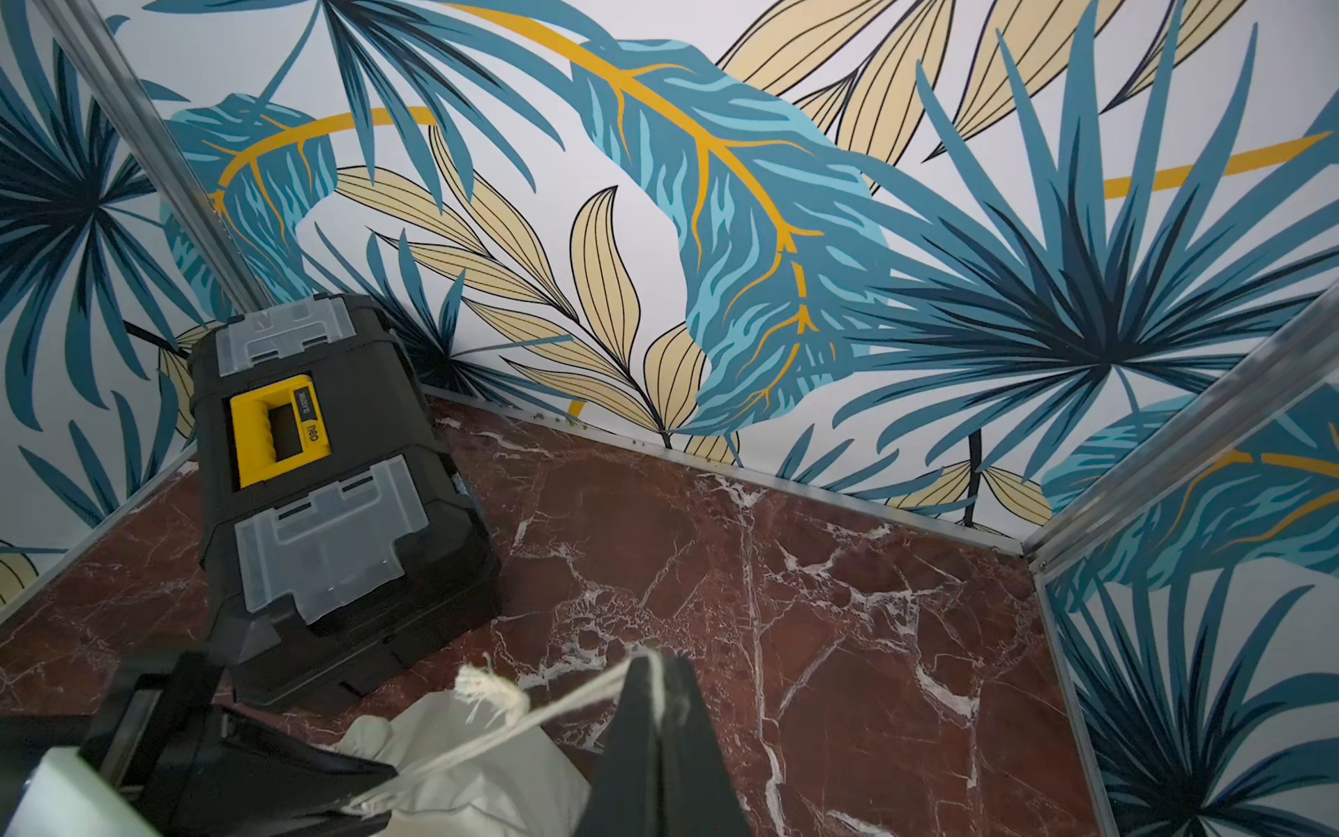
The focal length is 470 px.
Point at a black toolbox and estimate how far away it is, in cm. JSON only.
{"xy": [351, 562], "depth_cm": 37.2}
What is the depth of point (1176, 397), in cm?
47.9
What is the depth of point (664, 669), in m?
0.09
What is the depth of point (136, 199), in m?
0.58
